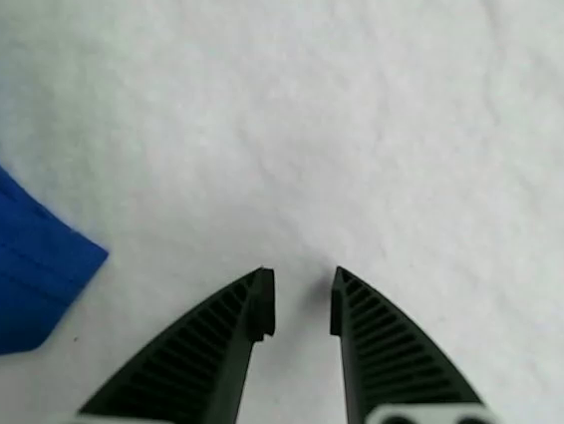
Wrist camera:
Judge whether pixel [294, 146] lies more than 80 mm away from the camera. Yes or no? yes
Depth to pixel [418, 14], please. Use millimetres. Answer in a sentence. From the look of it, pixel [418, 14] is 125 mm from the camera.
What's the depth to pixel [334, 16]? Use millimetres. Answer in a sentence. Seen from the camera, pixel [334, 16] lies at a depth of 128 mm.
What's the straight distance from pixel [418, 14] over to pixel [415, 239]? Use millimetres. Answer in a sentence. Measured in 3D, the distance from pixel [418, 14] to pixel [415, 239] is 67 mm.
